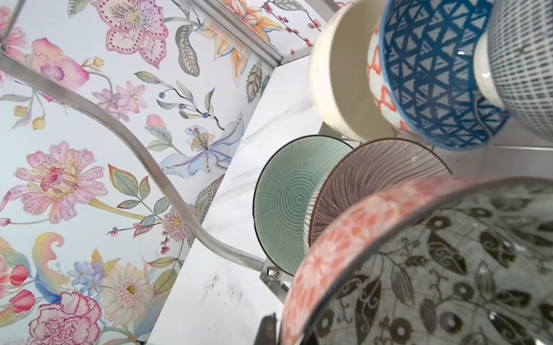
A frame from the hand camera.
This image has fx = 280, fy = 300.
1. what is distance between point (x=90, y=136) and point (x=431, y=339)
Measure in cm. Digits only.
66.5
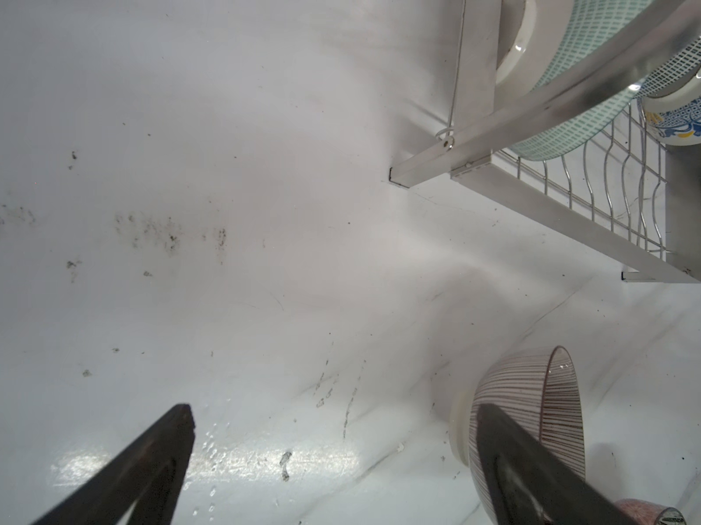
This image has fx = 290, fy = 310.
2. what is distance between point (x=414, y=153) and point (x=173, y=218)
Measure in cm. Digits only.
18.0
